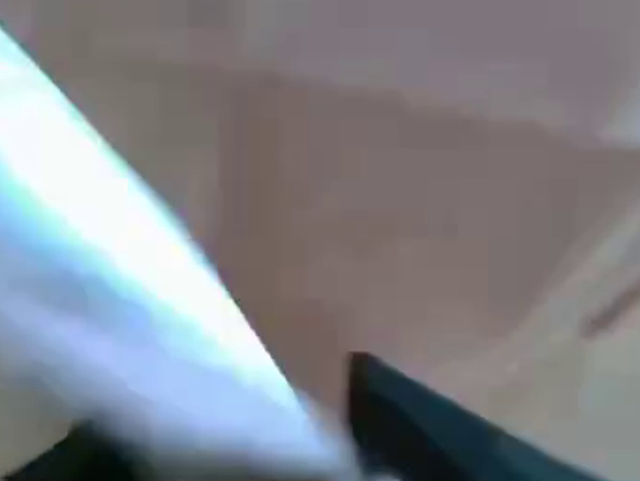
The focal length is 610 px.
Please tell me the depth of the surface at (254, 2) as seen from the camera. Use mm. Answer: Around 333 millimeters.
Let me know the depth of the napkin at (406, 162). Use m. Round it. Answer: Approximately 0.27 meters.
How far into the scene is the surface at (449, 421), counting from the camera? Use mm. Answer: Approximately 80 millimeters.
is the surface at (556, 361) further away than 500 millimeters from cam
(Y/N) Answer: N
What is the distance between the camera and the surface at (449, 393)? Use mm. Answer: It's roughly 223 millimeters from the lens.
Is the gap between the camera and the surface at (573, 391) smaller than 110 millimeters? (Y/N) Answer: N
